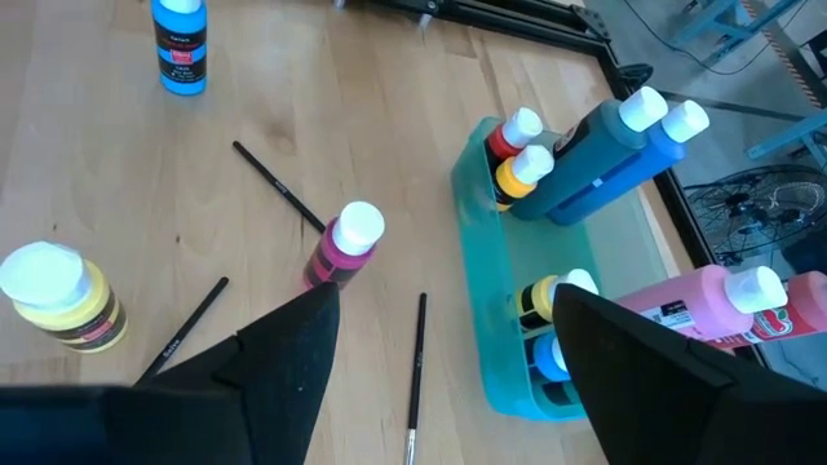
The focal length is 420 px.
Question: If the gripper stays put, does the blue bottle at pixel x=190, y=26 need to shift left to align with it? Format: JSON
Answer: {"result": false}

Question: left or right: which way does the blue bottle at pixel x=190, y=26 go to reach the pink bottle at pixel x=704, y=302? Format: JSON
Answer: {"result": "right"}

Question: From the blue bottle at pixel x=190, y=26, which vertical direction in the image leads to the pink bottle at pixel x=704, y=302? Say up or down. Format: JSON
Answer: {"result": "down"}

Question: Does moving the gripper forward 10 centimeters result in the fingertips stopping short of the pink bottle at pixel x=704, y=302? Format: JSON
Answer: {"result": true}

